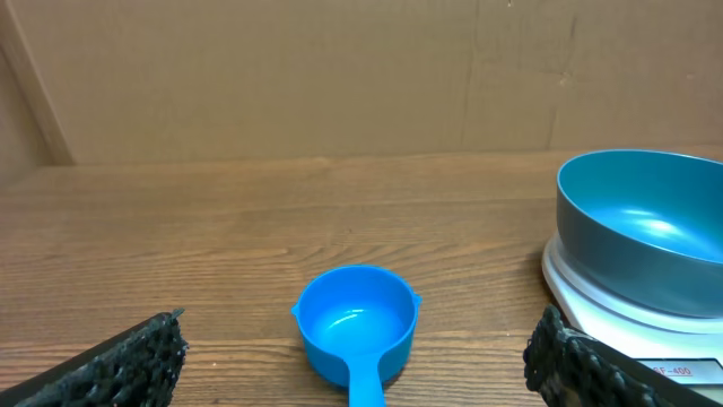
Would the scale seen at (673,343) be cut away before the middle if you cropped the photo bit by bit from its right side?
yes
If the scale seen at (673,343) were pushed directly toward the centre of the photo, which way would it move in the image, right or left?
left
